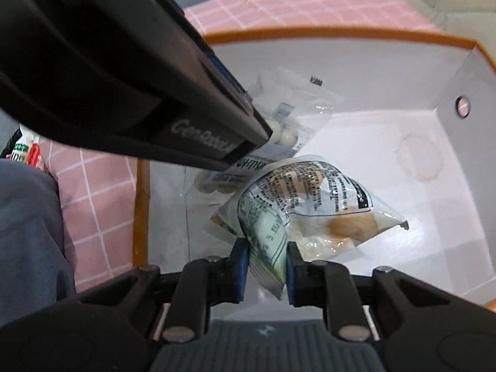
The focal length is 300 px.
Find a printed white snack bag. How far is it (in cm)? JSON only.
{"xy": [301, 201], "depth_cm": 14.7}
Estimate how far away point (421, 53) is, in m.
0.236
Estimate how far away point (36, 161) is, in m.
0.432
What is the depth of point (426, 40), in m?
0.220
